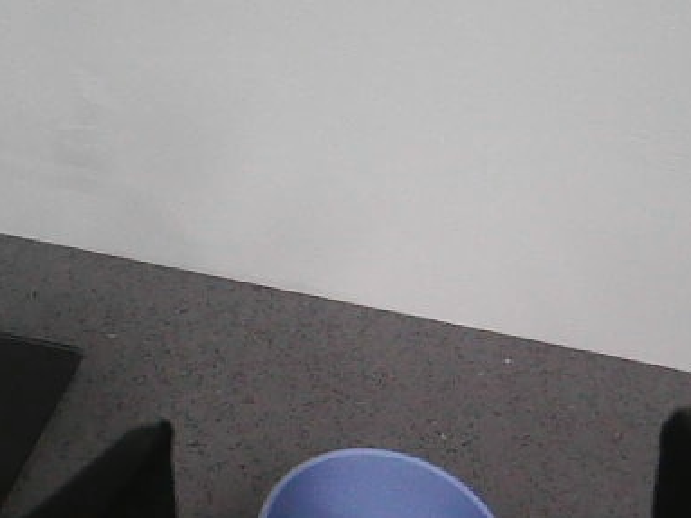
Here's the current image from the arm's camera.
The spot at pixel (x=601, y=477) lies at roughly 19.2 in from the camera.
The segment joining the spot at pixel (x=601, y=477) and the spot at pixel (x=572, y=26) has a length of 9.9 in.
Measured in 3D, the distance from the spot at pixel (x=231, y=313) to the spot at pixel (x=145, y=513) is 17.6 in.
